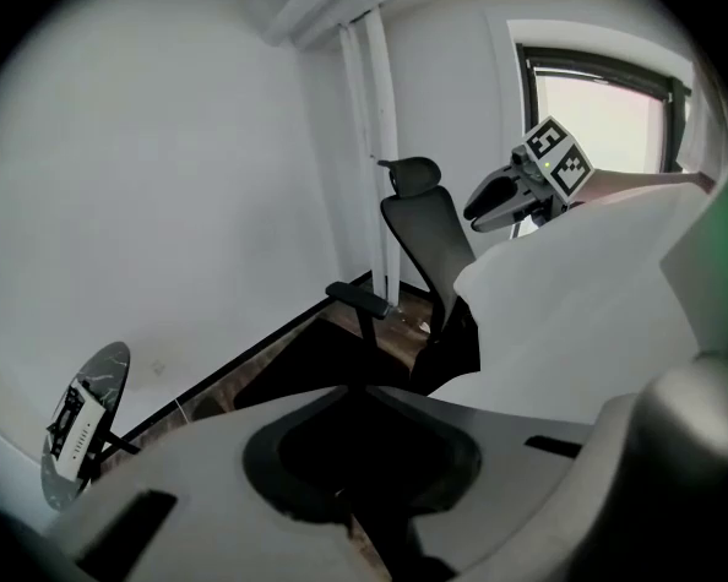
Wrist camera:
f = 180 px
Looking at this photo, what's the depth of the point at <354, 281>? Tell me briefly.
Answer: Looks like 1.80 m.
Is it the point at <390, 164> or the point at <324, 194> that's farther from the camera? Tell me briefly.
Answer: It would be the point at <324, 194>.
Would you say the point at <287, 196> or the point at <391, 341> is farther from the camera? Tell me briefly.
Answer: The point at <391, 341> is further.
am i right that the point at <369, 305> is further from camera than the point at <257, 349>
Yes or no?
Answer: no
